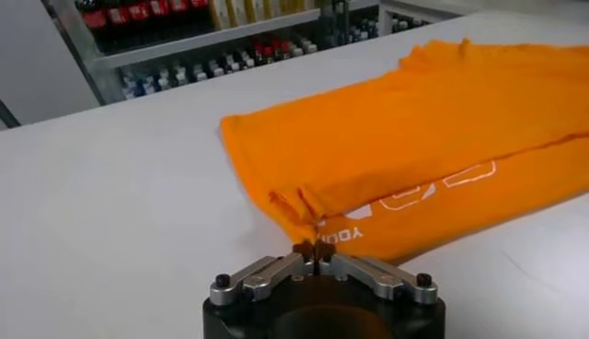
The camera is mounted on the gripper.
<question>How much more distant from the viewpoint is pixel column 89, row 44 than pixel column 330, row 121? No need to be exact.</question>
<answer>~0.65 m</answer>
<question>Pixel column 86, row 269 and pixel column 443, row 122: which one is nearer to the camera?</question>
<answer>Pixel column 86, row 269</answer>
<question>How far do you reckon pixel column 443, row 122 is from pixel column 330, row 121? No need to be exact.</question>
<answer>~0.14 m</answer>
